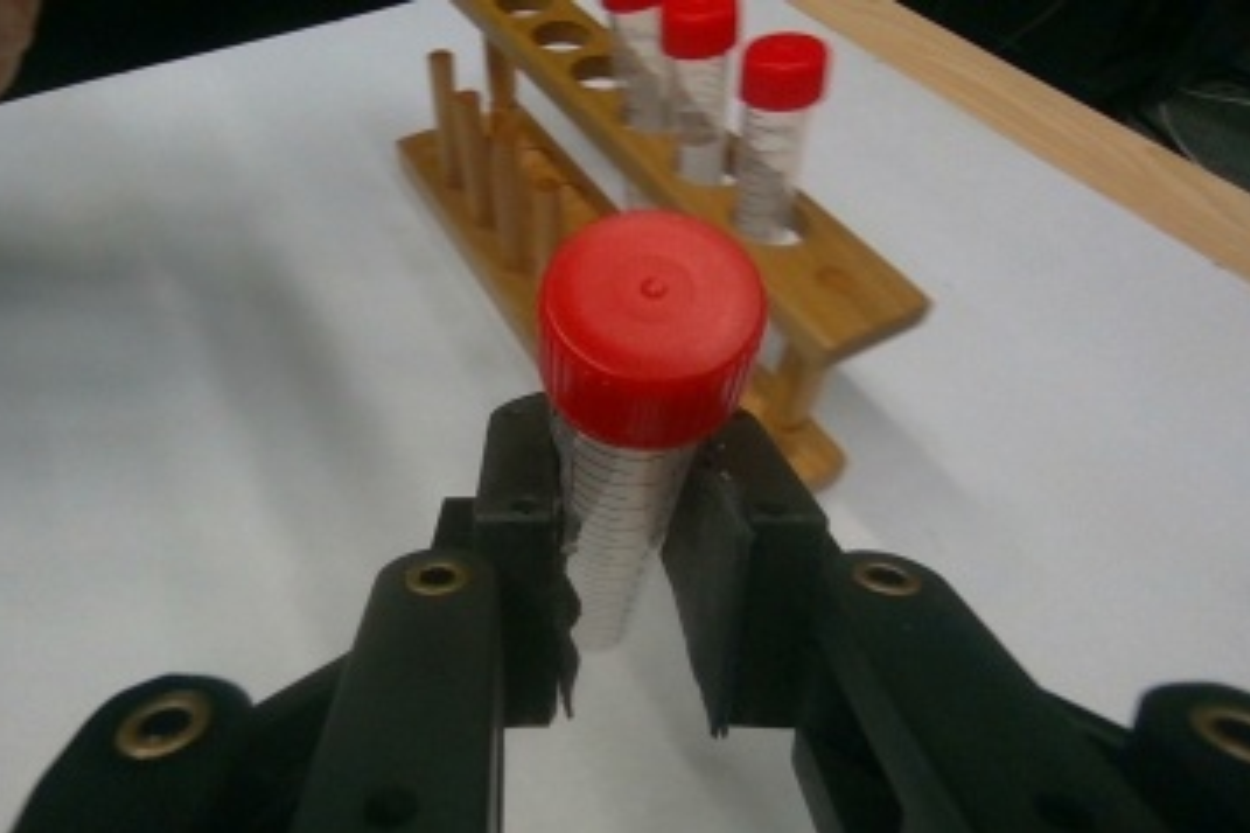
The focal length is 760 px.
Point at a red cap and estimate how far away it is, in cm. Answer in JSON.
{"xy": [653, 288], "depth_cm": 5.6}
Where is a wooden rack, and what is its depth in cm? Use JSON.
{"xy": [509, 194], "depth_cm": 27.7}
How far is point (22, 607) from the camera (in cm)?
23.5
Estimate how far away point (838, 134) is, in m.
0.385
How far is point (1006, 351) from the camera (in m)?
0.295
